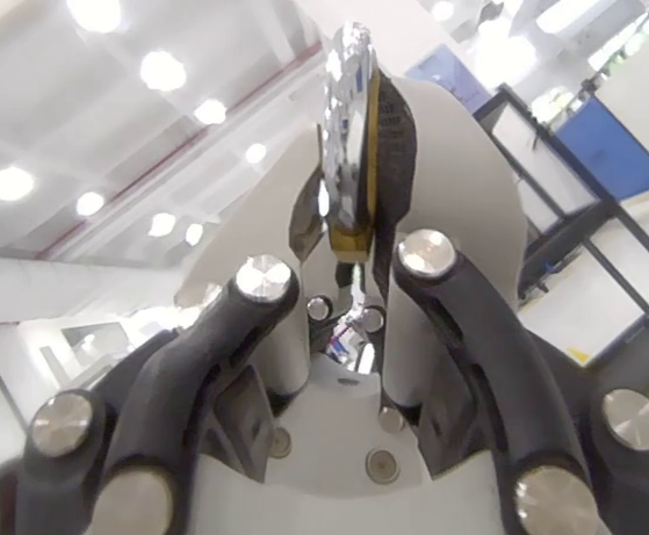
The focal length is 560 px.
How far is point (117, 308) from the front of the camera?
647.4 centimetres

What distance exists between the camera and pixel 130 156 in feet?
19.690

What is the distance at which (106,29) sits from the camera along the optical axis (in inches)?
173.29

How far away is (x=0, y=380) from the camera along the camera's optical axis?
5357mm

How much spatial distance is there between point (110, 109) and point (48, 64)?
2.814 feet

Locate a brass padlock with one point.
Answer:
[344,93]

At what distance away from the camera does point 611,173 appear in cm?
432.1

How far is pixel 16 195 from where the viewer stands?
213.40 inches

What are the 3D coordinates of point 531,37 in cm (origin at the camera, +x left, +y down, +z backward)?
(-217.6, -236.4, -544.6)

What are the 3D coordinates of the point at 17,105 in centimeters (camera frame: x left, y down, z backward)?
(255.6, -131.4, -458.5)

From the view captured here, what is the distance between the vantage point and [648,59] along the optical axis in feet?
10.829

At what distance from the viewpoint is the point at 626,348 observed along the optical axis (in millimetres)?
1452
